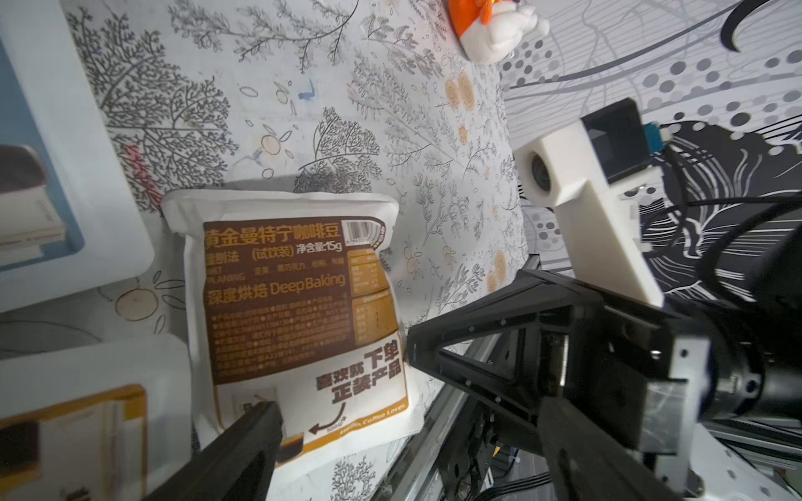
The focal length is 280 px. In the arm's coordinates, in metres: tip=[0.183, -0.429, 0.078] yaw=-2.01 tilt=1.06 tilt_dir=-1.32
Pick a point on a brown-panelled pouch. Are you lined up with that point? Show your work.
Brown-panelled pouch: at (299, 303)
Where the gripper would land if it went straight down: (335, 389)
Gap right in the picture ≈ -0.015 m
Gap up in the picture ≈ 0.033 m
Picture right, in the arm's axes = (cos(yaw), sin(yaw)) = (cos(-2.01), sin(-2.01)) = (-0.425, -0.905)
Picture up, in the arm's axes = (-sin(yaw), cos(yaw)) = (0.905, -0.425)
Move = gap right × picture right + gap up × picture up = -0.015 × (-0.425, -0.905) + 0.033 × (0.905, -0.425) = (0.036, 0.000) m
Goal = tip + move = (0.183, -0.429) + (0.036, 0.000) = (0.219, -0.429) m
Length of the move = √(0.036² + 0.000²) = 0.036 m
Lined up (within 0.02 m)? 0.036 ≥ 0.02, so no
